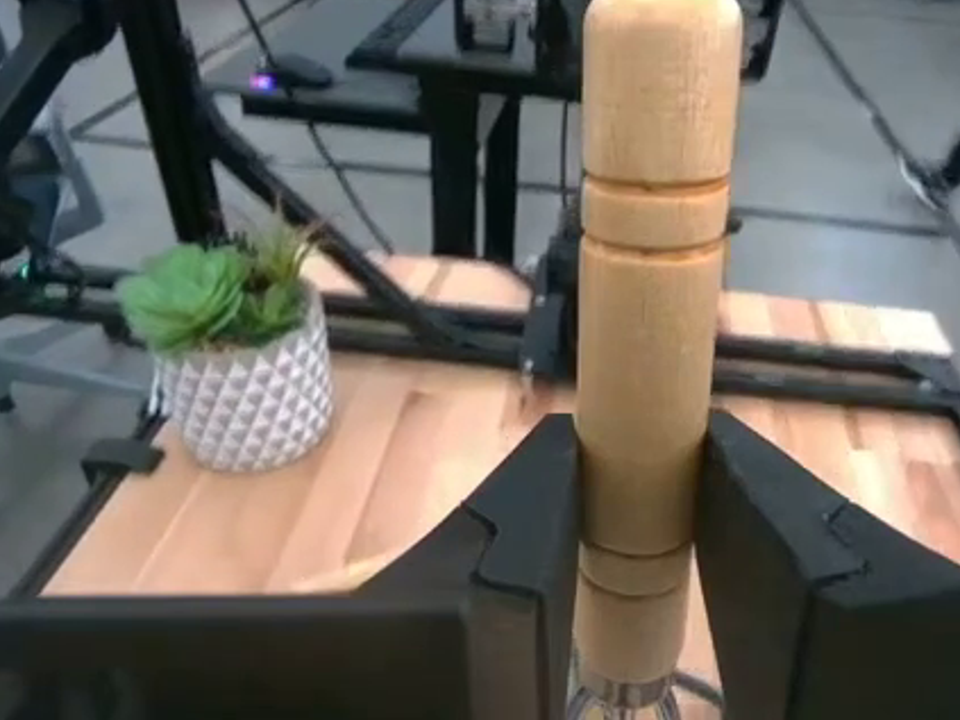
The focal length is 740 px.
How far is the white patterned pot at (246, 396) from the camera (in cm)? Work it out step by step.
True size ≈ 12.1 cm
Edges: (179, 429), (327, 366)
Apparent size = √((327 − 179)² + (429 − 366)²) = 161 px
Distance from the camera = focal length × true size / apparent size = 740 × 12.1 / 161 = 55.6 cm
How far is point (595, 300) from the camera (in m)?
0.087
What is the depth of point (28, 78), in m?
0.728
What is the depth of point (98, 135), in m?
2.979
